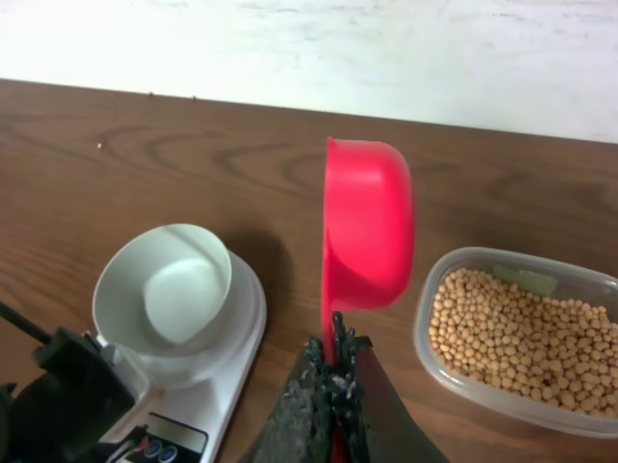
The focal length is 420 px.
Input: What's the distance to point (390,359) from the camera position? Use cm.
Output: approximately 36.9 centimeters
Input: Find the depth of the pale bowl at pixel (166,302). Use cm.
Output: approximately 39.0 centimeters
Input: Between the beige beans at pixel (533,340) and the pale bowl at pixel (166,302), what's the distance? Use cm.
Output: approximately 31.2 centimeters
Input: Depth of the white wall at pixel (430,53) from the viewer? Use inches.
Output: approximately 17.6 inches
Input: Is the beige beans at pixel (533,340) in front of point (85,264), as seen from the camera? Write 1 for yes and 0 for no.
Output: 1
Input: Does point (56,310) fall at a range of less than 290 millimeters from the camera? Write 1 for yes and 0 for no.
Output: 0
